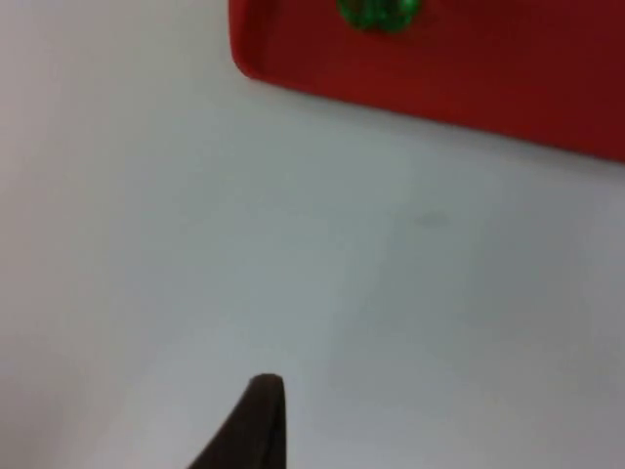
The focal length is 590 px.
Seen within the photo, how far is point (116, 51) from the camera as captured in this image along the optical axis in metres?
0.45

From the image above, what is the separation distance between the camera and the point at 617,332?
0.33m

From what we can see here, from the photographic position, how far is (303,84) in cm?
40.5

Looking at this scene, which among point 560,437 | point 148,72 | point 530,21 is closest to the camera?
point 560,437

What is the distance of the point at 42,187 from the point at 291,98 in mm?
188

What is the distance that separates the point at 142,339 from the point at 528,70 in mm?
301

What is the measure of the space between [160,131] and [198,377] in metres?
0.18

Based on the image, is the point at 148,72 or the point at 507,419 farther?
the point at 148,72

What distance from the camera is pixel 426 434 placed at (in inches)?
13.19

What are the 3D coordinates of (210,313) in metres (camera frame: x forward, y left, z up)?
(0.379, 0.064, -0.039)

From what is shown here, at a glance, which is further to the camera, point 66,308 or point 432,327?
point 66,308

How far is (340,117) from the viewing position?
0.40 metres

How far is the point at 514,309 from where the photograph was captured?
1.137ft

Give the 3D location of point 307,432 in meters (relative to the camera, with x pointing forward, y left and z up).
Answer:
(0.346, 0.003, -0.105)

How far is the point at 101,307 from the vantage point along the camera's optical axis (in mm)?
393

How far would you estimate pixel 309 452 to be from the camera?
34.3cm

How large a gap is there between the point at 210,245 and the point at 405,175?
0.444 feet

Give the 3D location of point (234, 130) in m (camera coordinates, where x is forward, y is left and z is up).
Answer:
(0.413, 0.053, 0.084)

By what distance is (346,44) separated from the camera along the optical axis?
1.352 ft

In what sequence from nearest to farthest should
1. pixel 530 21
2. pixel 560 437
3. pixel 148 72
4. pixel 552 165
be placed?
pixel 560 437, pixel 552 165, pixel 530 21, pixel 148 72

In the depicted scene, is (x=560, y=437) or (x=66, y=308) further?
(x=66, y=308)

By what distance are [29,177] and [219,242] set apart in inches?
6.10

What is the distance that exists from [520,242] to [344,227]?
106 mm
